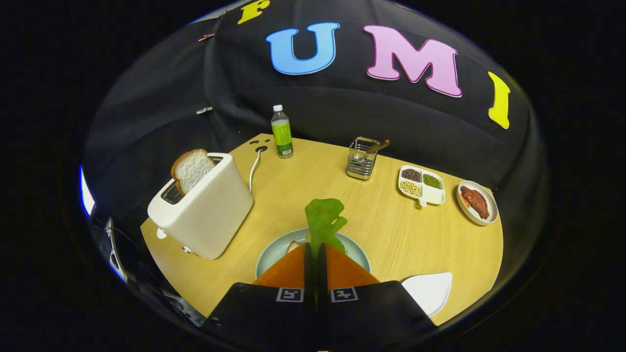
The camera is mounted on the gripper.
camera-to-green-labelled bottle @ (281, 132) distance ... 50 centimeters
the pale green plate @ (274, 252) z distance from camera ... 26 centimeters
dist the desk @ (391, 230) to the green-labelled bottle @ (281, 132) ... 46 centimeters
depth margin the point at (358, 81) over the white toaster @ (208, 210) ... 22 centimeters
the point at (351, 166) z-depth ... 46 centimeters
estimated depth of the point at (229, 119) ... 78 centimeters
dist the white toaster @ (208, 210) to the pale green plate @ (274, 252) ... 15 centimeters
